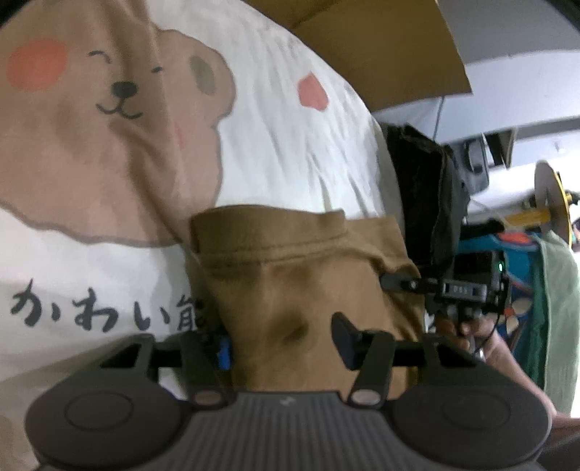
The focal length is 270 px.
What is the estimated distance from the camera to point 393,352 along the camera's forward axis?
0.087m

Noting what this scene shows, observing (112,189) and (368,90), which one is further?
(368,90)

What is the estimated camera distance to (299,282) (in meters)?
0.172

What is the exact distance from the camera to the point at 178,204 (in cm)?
12.9

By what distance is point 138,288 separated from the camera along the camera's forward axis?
0.110 meters

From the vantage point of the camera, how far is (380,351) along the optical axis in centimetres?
8.8

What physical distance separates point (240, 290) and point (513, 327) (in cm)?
57.1

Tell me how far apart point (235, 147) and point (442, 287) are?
25.5 centimetres

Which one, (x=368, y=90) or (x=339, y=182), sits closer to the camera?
(x=339, y=182)

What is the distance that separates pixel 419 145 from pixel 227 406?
455 mm

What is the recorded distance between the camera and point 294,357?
155 millimetres

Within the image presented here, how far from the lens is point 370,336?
10.9cm

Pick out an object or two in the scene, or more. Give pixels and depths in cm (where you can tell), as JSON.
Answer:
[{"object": "white sheet", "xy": [290, 145], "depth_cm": 23.1}, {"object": "smiling brown bear", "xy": [109, 109], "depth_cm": 10.4}, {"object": "tan garment", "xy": [305, 275]}]

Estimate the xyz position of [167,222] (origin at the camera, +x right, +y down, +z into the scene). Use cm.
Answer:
(-6.1, -1.6, 12.5)

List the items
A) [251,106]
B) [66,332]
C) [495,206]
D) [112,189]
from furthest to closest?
1. [495,206]
2. [251,106]
3. [112,189]
4. [66,332]

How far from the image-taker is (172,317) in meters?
0.121

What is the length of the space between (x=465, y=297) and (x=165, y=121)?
13.04 inches

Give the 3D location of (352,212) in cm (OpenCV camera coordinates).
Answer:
(7.4, -4.9, 30.2)
